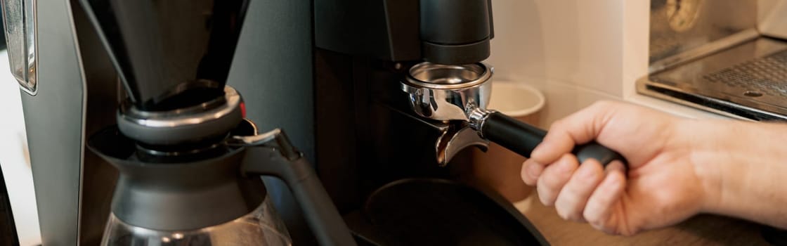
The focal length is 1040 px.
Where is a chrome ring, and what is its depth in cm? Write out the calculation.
Location: (182, 121)
Endpoints: (119, 128), (242, 112)
Apparent size = sqrt((242 - 119)^2 + (128 - 112)^2) = 124 px
Real size: about 8.5 cm
Distance = focal length * real size / apparent size = 1040 * 8.5 / 124 = 71.3 cm
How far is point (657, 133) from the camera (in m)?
0.809
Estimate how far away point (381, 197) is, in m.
1.019
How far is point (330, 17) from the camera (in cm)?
87.7
